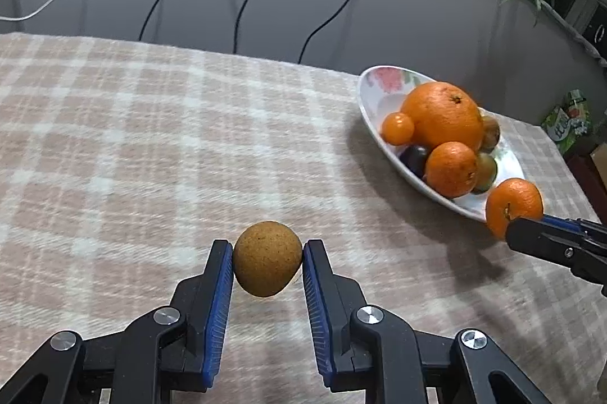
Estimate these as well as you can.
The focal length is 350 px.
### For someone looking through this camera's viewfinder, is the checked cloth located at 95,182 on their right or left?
left

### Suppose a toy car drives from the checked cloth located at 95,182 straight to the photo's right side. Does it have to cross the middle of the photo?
yes

